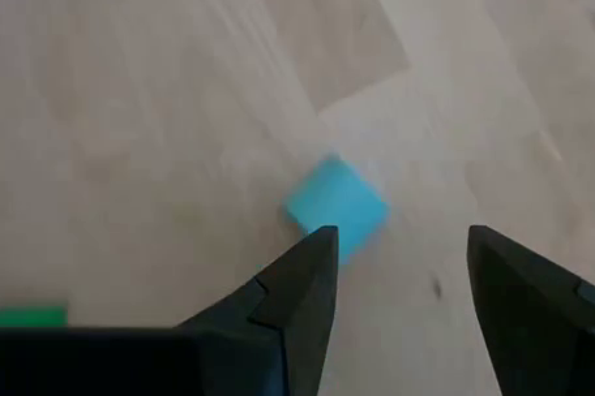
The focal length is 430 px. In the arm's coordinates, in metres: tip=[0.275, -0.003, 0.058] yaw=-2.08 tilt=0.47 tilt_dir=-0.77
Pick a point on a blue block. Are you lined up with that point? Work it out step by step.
Blue block: at (338, 207)
Going straight down, the gripper lands at: (369, 229)
Gap right in the picture ≈ -0.012 m
Gap up in the picture ≈ 0.008 m
Picture right, in the arm's axes = (cos(yaw), sin(yaw)) = (cos(-2.08), sin(-2.08)) = (-0.487, -0.873)
Picture up, in the arm's axes = (-sin(yaw), cos(yaw)) = (0.873, -0.487)
Move = gap right * picture right + gap up * picture up = -0.012 * (-0.487, -0.873) + 0.008 * (0.873, -0.487) = (0.013, 0.007) m
Target = tip + move = (0.275, -0.003) + (0.013, 0.007) = (0.288, 0.004) m
Length of the move = sqrt(0.013^2 + 0.007^2) = 0.015 m
Lined up (within 0.02 m)? 0.015 < 0.02, so yes
